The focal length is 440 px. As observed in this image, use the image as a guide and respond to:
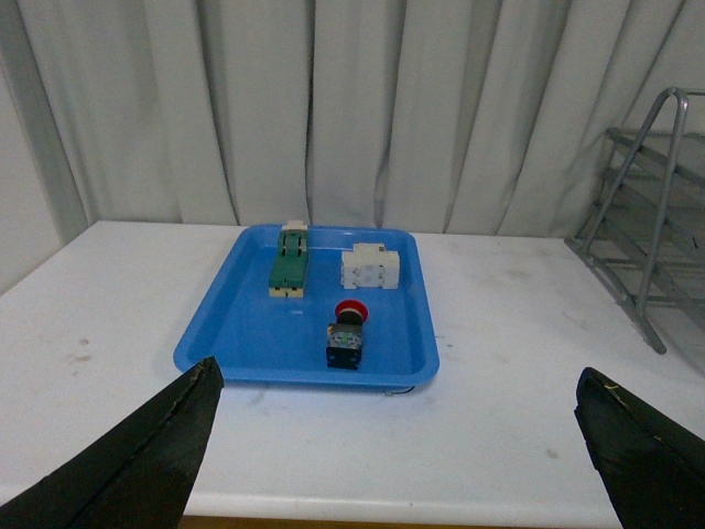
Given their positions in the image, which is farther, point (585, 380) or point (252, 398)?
point (252, 398)

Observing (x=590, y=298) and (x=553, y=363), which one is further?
(x=590, y=298)

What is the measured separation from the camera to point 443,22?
55.5 cm

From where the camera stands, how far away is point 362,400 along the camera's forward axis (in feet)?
1.411

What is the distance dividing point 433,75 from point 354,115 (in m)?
0.121

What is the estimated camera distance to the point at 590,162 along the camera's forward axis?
2.157 ft

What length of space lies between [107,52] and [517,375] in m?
0.667

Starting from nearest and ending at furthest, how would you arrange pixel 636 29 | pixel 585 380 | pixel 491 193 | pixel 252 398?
pixel 585 380, pixel 252 398, pixel 636 29, pixel 491 193

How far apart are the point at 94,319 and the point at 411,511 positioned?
0.425m

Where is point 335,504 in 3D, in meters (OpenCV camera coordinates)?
(-0.013, 0.181, 0.340)

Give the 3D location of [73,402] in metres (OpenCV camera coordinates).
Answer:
(-0.268, 0.126, 0.418)

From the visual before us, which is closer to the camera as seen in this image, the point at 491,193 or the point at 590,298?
the point at 590,298

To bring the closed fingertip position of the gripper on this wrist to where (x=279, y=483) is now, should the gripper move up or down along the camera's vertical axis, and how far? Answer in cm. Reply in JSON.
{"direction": "down", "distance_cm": 14.9}

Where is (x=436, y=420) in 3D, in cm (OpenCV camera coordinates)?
(7.9, 14.0, 41.1)

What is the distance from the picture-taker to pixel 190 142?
65.8 centimetres

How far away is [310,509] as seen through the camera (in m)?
0.338

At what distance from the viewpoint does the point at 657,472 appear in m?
0.076

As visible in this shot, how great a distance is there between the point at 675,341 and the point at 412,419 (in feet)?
1.146

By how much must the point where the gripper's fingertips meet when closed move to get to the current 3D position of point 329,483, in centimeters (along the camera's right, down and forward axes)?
(-2.7, 15.0, 25.2)

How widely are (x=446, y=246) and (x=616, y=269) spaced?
246mm

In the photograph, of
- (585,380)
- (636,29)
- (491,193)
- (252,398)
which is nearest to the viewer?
(585,380)

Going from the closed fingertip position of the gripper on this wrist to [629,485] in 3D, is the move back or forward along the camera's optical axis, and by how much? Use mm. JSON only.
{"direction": "back", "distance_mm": 19}

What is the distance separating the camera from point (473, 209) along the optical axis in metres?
0.712

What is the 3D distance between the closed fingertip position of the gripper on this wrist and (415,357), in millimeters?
373

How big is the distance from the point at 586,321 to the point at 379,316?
260 mm

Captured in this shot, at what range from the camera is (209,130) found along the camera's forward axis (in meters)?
0.647

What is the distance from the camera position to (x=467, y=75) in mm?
598
